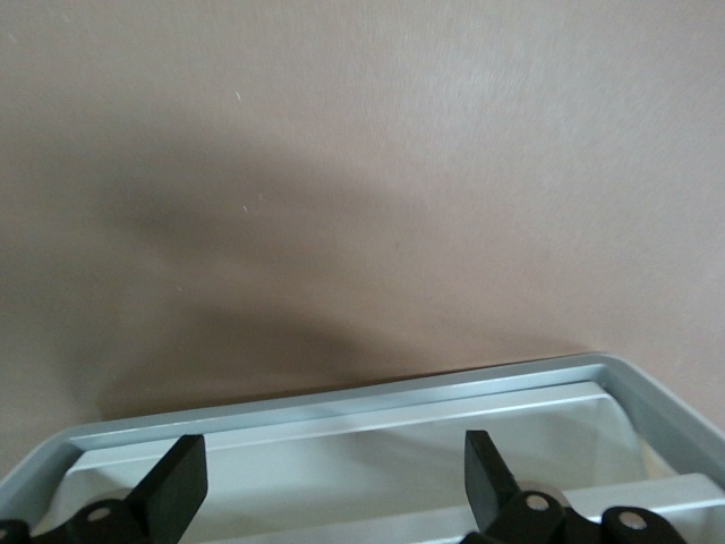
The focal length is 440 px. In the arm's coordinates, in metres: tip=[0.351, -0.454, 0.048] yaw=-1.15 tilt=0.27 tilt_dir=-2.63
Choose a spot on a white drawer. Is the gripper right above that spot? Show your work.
White drawer: at (340, 399)
Where the gripper would land: (341, 362)
Gap right in the picture ≈ 0.000 m
Gap up in the picture ≈ -0.011 m
Picture right, in the arm's axes = (cos(yaw), sin(yaw)) = (cos(-1.15), sin(-1.15)) = (0.408, -0.913)
Picture up, in the arm's axes = (-sin(yaw), cos(yaw)) = (0.913, 0.408)
Move = gap right * picture right + gap up * picture up = 0.000 * (0.408, -0.913) + (-0.011) * (0.913, 0.408) = (-0.010, -0.004) m
Goal = tip + move = (0.351, -0.454) + (-0.010, -0.004) = (0.341, -0.458) m
Length of the move = sqrt((-0.010)^2 + (-0.004)^2) = 0.011 m
Lined up (within 0.02 m)? 0.011 < 0.02, so yes
